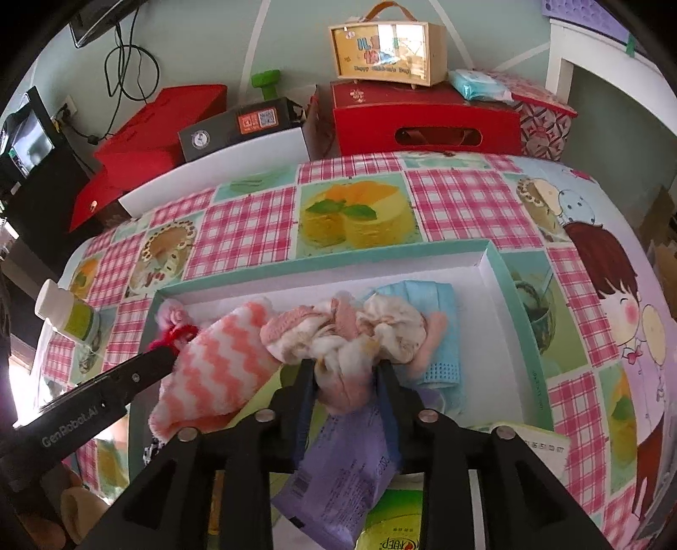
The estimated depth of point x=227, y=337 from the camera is 5.4in.
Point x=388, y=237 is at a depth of 8.8in.
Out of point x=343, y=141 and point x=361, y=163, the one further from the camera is point x=343, y=141.
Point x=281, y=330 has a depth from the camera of 5.5in.
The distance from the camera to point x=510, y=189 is 9.3in.
